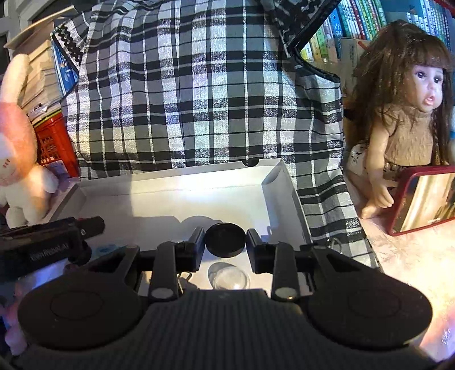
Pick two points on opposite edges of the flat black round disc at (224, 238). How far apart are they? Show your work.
Real size ≈ 2.5 cm
Opposite edges: (224, 258), (225, 222)
Apparent size = sqrt((225 - 224)^2 + (258 - 222)^2) = 36 px
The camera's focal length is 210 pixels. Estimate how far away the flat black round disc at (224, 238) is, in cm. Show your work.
Depth = focal length * real size / apparent size = 210 * 2.5 / 36 = 14.6 cm
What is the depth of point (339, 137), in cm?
23.5
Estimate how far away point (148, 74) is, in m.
0.235
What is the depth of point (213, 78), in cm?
23.4
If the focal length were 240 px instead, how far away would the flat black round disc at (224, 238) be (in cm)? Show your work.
Depth = focal length * real size / apparent size = 240 * 2.5 / 36 = 16.7 cm
